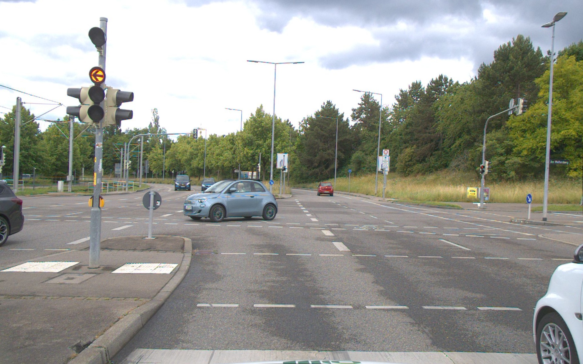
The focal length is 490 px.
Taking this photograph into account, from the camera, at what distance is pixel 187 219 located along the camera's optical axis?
61.7 feet

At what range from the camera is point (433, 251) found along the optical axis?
1084 centimetres

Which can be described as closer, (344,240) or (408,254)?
(408,254)

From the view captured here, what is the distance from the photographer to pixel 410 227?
1676cm

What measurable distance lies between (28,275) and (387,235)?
9.55 m

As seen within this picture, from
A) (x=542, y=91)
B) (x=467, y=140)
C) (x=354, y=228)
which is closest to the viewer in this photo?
(x=354, y=228)

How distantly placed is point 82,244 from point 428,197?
3377 cm

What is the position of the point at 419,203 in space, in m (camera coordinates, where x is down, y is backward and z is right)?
(1.73, -35.99, 9.03)

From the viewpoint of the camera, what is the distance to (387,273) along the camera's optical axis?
813 cm

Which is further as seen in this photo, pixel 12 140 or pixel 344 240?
pixel 12 140

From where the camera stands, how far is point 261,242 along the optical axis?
1188 cm

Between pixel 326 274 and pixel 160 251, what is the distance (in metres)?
3.91

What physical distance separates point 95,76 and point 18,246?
509cm

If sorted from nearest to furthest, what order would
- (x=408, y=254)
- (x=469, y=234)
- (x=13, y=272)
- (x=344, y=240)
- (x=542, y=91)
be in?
(x=13, y=272) < (x=408, y=254) < (x=344, y=240) < (x=469, y=234) < (x=542, y=91)

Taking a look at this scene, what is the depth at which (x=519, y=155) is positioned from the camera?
161ft

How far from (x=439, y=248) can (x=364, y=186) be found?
53.1m

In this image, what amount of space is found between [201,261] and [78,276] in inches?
93.5

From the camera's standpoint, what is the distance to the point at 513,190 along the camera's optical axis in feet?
146

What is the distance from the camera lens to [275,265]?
345 inches

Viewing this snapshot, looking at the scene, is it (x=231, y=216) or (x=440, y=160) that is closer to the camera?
(x=231, y=216)

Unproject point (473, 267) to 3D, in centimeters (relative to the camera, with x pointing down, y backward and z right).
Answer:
(153, -893, 323)

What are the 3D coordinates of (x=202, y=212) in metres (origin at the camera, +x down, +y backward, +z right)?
(1.15, -17.74, -3.40)

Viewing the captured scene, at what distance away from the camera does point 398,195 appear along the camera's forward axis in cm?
4646
